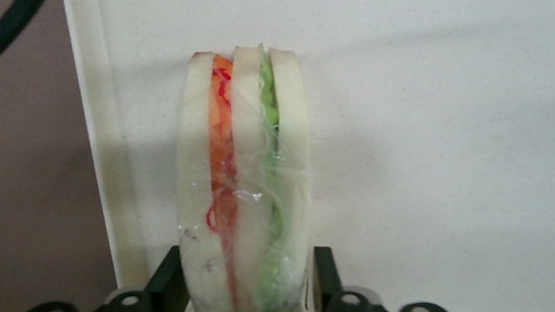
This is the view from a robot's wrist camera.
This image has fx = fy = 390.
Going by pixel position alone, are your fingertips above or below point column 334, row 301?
Above

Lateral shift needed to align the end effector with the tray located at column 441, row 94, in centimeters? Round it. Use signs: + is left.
-9

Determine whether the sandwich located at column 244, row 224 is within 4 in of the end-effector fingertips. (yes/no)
Yes

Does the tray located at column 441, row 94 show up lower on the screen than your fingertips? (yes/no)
No

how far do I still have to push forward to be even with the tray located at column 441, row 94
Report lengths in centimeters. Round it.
3

